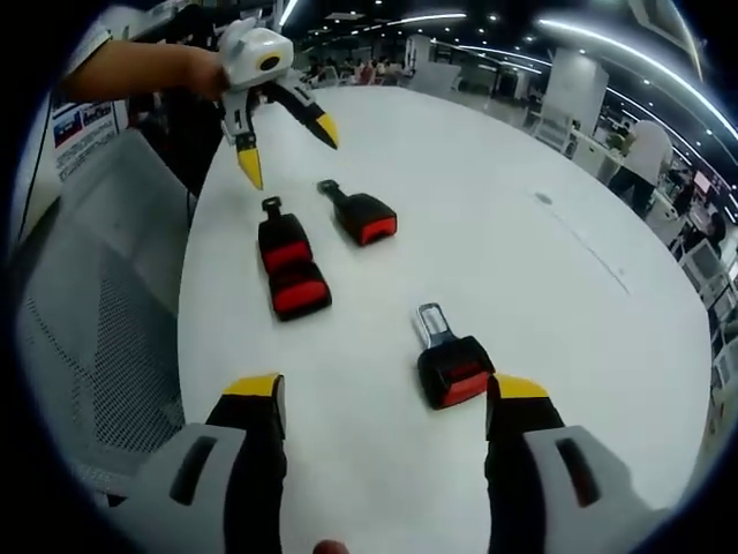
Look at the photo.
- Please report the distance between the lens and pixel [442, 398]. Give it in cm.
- Approx. 15.4 centimeters
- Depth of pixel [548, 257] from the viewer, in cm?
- Approx. 30.1 centimeters
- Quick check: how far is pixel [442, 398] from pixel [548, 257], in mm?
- Approx. 282 millimeters
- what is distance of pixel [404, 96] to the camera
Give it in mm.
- Approx. 1007 millimeters
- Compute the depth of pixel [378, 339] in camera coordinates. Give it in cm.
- Approx. 20.3 centimeters
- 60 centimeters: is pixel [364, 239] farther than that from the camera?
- Nope
